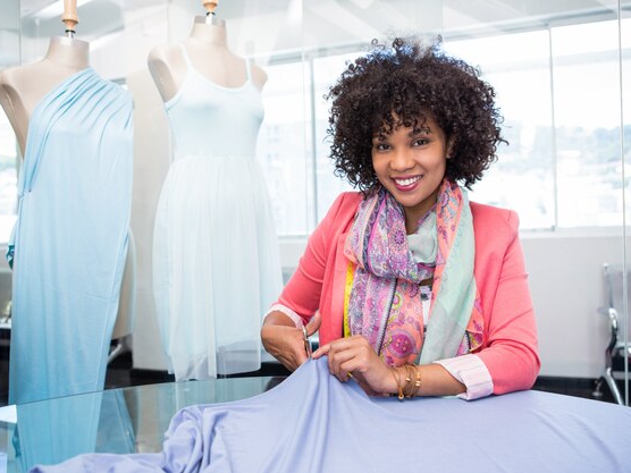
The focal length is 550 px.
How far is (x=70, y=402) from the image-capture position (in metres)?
1.27

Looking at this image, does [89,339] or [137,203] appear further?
[137,203]

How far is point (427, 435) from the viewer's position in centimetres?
92

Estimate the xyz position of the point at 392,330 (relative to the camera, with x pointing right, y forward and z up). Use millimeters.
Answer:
(187, 1336, -230)

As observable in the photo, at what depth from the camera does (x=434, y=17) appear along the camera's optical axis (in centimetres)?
287

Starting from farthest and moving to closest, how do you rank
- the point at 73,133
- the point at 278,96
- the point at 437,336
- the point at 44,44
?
the point at 278,96 → the point at 44,44 → the point at 73,133 → the point at 437,336

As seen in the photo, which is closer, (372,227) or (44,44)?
(372,227)

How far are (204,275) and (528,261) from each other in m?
1.91

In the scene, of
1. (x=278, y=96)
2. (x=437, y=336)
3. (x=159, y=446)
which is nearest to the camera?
(x=159, y=446)

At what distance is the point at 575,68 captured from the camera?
9.92ft

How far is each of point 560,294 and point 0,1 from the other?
10.7 feet

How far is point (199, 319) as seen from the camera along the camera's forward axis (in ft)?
7.28

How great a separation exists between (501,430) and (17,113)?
1984 millimetres

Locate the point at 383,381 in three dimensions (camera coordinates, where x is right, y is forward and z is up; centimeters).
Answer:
(13, 106, -28)

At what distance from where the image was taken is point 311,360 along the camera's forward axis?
3.77 ft

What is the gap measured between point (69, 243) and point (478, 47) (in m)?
2.41

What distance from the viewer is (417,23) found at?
287cm

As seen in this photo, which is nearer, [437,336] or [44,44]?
[437,336]

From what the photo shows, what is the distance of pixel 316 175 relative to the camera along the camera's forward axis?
329 centimetres

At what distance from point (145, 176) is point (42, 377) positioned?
1.51m

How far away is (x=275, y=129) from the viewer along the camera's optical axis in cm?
368

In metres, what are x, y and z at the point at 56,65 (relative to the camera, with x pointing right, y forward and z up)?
(-1.02, 2.14, 0.68)

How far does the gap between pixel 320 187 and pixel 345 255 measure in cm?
188
